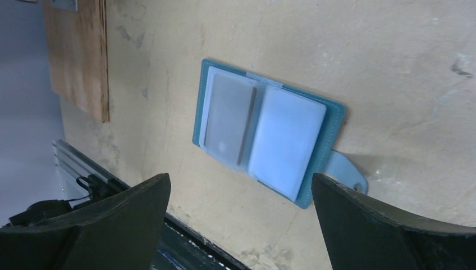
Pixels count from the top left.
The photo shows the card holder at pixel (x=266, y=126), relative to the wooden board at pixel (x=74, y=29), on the right.
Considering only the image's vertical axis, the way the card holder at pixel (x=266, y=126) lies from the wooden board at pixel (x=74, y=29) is down.
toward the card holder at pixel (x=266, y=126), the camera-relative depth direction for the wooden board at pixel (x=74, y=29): closer
